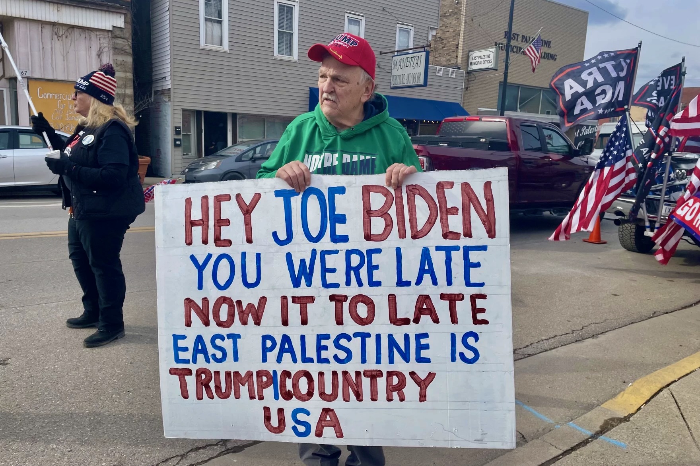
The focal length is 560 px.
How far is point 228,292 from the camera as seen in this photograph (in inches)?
89.0

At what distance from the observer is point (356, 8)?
1991 cm

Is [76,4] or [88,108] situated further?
[76,4]

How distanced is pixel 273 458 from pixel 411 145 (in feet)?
5.53

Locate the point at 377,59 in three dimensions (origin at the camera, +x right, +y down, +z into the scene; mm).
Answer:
(1023, -6528, 20906)

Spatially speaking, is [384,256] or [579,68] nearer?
[384,256]

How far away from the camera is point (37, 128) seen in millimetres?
4293

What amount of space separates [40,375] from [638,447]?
3554 millimetres

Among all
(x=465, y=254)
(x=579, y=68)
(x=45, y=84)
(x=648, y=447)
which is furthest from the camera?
(x=45, y=84)

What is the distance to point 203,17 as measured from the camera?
16.8 metres

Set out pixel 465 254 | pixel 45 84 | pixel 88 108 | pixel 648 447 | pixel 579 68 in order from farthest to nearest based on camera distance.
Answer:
pixel 45 84
pixel 579 68
pixel 88 108
pixel 648 447
pixel 465 254

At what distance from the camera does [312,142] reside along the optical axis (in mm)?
2436

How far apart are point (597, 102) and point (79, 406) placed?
21.0ft

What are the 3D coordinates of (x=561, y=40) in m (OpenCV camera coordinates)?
(10.24, -9.31, 26.92)

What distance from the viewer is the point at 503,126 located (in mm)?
9055

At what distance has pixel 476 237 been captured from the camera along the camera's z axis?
2174 millimetres

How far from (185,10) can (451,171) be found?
1649 centimetres

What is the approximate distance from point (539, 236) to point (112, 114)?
7.38m

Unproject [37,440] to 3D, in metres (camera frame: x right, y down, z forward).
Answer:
(-1.59, 1.06, 2.84)

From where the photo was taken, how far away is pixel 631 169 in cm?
655

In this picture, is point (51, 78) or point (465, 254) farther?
point (51, 78)

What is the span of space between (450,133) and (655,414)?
712cm

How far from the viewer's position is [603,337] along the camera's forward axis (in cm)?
456
